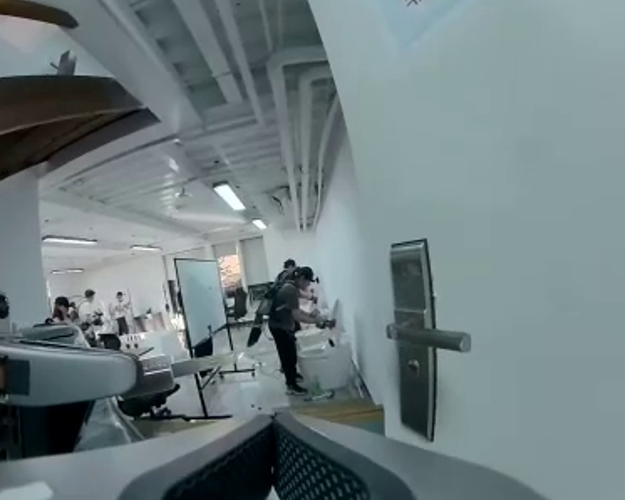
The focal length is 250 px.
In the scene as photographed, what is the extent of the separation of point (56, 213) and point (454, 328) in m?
4.222

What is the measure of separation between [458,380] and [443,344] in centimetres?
7.3

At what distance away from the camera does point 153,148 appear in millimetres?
1862

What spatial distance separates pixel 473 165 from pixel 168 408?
3.145 m

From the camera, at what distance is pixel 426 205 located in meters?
0.357

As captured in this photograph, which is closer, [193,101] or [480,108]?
[480,108]

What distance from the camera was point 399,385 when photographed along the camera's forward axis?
401 mm

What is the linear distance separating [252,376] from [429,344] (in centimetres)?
335.2

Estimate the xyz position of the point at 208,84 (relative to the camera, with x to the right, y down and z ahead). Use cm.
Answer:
(-70.2, -122.1, 162.3)

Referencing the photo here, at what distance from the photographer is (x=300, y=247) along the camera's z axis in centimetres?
436.9

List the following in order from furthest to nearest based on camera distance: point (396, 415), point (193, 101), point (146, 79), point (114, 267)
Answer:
1. point (114, 267)
2. point (193, 101)
3. point (146, 79)
4. point (396, 415)

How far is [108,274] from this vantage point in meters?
3.606

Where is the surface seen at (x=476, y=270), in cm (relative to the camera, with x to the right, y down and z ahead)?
(20.6, 2.0, 29.5)

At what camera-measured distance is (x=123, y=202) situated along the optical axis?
116.83 inches

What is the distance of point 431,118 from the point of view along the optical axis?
328 millimetres

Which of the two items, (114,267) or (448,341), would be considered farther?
(114,267)

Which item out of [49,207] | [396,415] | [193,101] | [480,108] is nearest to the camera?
[480,108]

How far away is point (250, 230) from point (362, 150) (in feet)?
13.185

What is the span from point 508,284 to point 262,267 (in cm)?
417.2

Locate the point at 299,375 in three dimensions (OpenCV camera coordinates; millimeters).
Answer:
(-134, 1460, 2727)

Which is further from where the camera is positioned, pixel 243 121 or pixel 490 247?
pixel 243 121

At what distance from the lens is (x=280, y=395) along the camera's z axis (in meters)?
2.509

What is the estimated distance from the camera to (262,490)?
7.3 cm
